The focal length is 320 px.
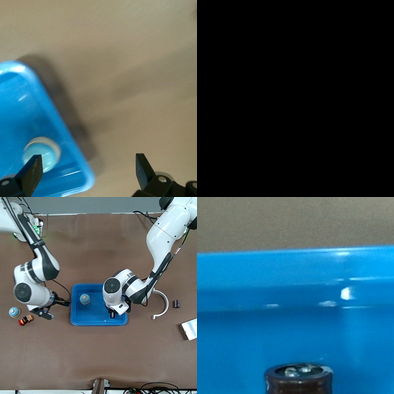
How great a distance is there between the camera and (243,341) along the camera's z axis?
0.152 m

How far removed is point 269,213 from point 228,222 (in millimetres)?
19

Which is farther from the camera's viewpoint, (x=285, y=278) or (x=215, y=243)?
(x=215, y=243)

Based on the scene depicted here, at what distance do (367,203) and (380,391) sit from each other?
0.089m

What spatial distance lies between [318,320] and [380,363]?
0.037 metres

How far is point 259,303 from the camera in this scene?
147 millimetres

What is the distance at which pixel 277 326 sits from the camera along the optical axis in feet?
0.494

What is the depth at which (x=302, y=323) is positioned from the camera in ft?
0.492

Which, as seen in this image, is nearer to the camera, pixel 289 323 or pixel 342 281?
pixel 342 281

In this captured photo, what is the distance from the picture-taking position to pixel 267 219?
0.501ft

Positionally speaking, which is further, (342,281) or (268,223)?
(268,223)

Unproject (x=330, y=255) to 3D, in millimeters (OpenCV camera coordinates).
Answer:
(13, -15, 119)

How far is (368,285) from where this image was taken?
0.407ft

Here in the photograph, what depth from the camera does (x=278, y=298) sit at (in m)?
0.140

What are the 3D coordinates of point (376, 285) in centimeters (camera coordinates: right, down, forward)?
(3.2, -0.4, 12.4)

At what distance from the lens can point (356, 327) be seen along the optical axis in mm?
149

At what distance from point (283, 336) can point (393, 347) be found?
0.052 meters

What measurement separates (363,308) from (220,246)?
2.85 inches

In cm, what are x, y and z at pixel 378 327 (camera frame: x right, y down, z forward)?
(3.9, 1.5, 14.8)

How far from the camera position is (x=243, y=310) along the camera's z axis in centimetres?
15.1

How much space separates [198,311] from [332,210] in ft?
0.253
